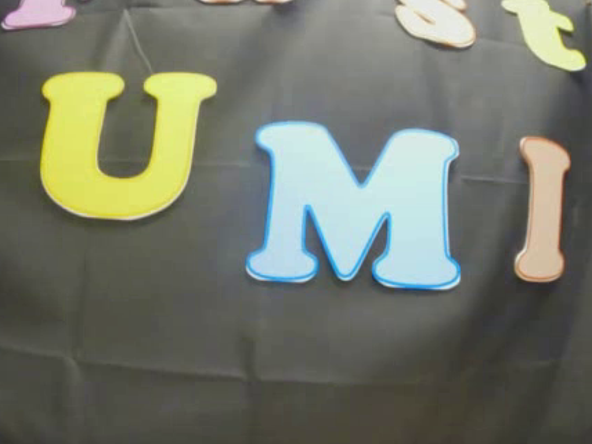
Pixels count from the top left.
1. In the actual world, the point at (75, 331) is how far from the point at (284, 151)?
507 millimetres
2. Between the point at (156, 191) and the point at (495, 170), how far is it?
663 millimetres
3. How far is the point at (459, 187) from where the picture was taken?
831 millimetres
